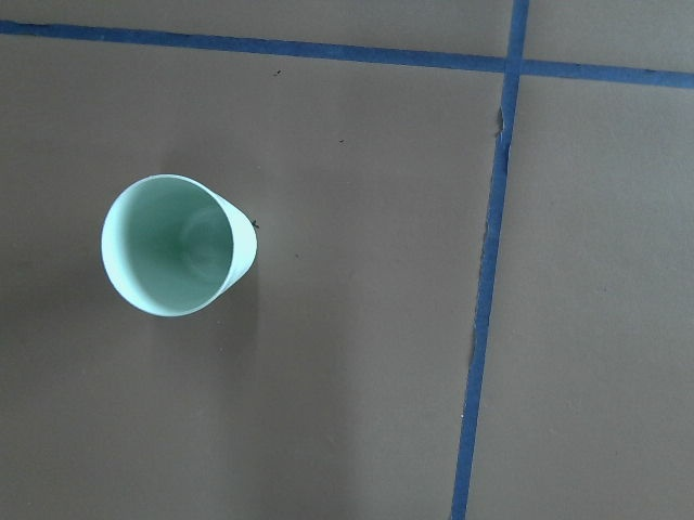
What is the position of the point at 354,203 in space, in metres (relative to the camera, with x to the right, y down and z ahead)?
(0.004, -0.038, 0.347)

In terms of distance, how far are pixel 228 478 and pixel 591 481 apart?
0.839 ft

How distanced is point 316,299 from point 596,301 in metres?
0.191

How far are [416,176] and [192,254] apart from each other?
166 mm

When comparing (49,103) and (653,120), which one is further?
(49,103)

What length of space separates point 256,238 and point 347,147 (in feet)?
0.295

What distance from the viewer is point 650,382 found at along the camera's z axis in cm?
34.0

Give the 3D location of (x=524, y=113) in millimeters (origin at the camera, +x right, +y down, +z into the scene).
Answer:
(118, -98, 337)

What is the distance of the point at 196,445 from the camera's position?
364 mm

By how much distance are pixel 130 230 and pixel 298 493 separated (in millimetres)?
218

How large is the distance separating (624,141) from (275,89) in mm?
237

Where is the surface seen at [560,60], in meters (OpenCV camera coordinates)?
(0.141, -0.132, 0.334)

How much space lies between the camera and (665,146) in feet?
1.087

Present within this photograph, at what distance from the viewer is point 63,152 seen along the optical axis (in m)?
0.360

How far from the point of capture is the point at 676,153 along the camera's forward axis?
1.087 feet

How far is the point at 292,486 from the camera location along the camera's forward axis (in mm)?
361

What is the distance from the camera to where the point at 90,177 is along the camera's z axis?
360 mm

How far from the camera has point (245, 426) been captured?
0.361 meters

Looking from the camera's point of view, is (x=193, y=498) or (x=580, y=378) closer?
(x=580, y=378)

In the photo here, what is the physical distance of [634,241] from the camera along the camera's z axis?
336mm
